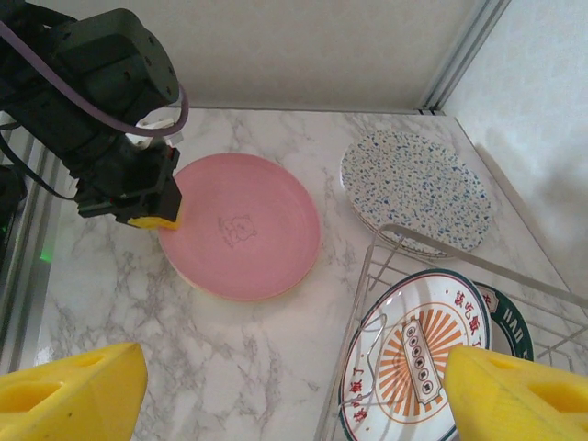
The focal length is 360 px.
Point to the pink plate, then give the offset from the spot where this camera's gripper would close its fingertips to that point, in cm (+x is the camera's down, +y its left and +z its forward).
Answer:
(243, 225), offset (-3.3, 6.6, 37.9)

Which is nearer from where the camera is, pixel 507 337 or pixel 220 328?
pixel 507 337

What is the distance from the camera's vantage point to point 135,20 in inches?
10.23

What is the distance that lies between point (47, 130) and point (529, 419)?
13.11 inches

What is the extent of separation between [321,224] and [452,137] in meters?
0.375

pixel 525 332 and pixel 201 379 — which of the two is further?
pixel 201 379

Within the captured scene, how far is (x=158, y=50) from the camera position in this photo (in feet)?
0.938

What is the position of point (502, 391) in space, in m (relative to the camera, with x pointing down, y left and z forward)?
(0.033, -0.040, 0.069)

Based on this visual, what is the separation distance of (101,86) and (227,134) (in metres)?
0.335

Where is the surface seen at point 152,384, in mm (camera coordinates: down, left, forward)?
(162, 142, 361)

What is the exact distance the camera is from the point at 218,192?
1.584 ft

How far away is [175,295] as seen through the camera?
419 mm

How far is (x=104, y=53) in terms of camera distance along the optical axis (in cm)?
24.8

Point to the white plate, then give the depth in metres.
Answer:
(413,359), 0.325 metres

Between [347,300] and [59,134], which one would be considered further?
[347,300]

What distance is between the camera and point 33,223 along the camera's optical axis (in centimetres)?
43.4

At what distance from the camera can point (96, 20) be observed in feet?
0.827

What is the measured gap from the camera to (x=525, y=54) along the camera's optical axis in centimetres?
59.2

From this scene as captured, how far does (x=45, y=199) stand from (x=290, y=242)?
31.7cm
